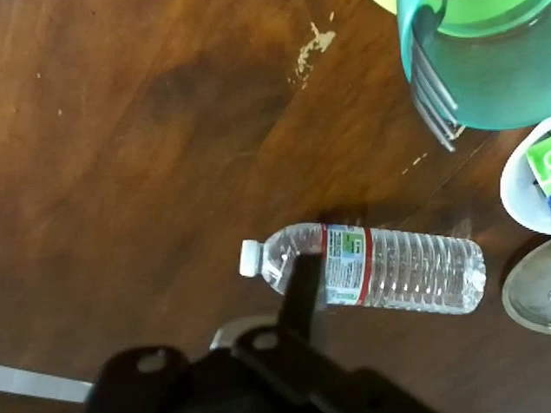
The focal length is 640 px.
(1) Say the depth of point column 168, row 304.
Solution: About 62.4 centimeters from the camera.
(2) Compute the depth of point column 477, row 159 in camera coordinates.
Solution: Looks like 46.2 centimeters.
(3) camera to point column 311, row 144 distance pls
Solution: The camera is 46.0 centimeters from point column 311, row 144.
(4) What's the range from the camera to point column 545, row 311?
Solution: About 61.3 centimeters from the camera.
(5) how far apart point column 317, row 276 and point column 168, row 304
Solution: The distance is about 50.0 centimeters.
